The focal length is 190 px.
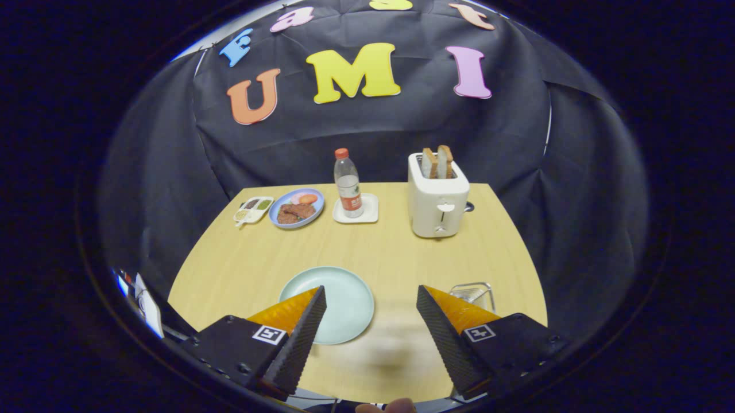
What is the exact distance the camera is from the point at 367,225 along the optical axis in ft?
1.766

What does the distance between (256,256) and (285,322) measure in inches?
18.81

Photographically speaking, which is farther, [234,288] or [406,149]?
[406,149]

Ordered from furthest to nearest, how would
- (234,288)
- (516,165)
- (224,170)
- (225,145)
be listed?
(224,170) > (225,145) > (516,165) > (234,288)

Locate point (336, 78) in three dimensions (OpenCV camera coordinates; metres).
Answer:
(-0.140, -0.585, 0.526)

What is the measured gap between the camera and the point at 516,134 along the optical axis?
0.561 metres

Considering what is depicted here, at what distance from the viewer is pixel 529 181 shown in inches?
26.00

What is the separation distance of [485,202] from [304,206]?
0.636 metres

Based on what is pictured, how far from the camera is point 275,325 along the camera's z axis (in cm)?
7.0

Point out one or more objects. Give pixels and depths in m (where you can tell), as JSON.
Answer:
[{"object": "wire cutlery holder", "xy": [474, 292]}, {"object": "water bottle", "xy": [347, 183]}, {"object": "pale green plate", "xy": [339, 295], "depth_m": 0.344}, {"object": "wooden table", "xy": [367, 246], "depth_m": 0.466}, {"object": "white toaster", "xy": [437, 198], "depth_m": 0.370}, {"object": "small sauce dish", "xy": [252, 209], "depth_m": 0.609}]

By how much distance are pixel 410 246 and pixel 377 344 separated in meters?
0.282

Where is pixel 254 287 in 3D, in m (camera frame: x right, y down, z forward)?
(-0.302, 0.224, 0.357)

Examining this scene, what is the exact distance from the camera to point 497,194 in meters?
0.779

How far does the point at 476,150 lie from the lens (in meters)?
0.670

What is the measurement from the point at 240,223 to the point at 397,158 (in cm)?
69.1

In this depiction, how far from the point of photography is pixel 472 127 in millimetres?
605

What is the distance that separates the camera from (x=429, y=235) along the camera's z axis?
457 millimetres

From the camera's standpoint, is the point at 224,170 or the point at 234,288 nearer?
the point at 234,288
